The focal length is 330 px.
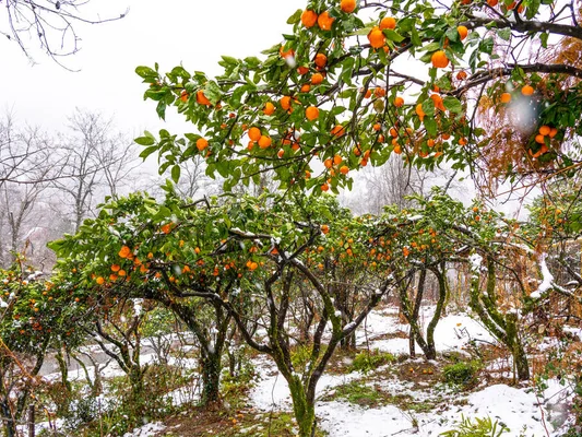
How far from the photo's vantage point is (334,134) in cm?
151

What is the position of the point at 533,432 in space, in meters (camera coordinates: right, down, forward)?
(2.37, 2.08, 3.23)

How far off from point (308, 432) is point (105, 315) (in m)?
3.02

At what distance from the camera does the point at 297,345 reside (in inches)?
332

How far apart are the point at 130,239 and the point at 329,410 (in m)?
4.00

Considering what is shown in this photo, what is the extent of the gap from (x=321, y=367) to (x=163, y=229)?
8.12 ft

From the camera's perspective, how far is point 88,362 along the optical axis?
12.0 metres

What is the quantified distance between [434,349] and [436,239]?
121 inches

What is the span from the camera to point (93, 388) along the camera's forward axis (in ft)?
20.8

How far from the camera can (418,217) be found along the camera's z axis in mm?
4577

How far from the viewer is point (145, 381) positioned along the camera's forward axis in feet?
18.2

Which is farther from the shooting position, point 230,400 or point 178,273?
point 230,400

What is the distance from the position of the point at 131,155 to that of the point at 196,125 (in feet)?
63.2

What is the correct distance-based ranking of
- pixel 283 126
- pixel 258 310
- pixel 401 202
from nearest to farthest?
pixel 283 126 < pixel 258 310 < pixel 401 202

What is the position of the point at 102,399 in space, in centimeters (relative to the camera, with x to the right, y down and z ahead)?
(-369, 353, 652)

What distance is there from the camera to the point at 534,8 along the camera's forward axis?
3.61 feet

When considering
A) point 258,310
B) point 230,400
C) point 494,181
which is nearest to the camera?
point 494,181

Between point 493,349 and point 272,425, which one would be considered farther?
point 493,349

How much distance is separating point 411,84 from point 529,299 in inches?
102

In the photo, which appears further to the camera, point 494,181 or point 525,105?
point 494,181

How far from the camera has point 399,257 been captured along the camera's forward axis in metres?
5.40

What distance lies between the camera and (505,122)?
1753 millimetres

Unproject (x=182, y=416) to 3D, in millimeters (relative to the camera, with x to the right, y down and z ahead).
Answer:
(-1673, 3067, 5154)
